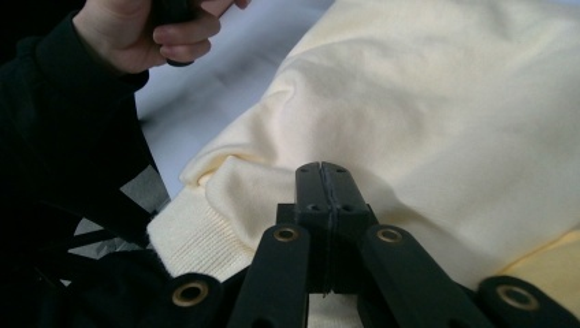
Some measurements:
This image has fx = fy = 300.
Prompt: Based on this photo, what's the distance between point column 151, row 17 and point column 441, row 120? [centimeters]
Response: 22.7 centimeters

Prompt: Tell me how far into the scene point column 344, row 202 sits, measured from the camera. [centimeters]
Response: 8.2 centimeters

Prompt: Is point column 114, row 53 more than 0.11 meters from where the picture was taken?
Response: yes

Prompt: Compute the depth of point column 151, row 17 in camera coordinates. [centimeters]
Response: 23.1 centimeters

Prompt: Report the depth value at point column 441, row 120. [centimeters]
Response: 11.1 centimeters

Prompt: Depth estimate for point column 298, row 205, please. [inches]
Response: 3.2 inches

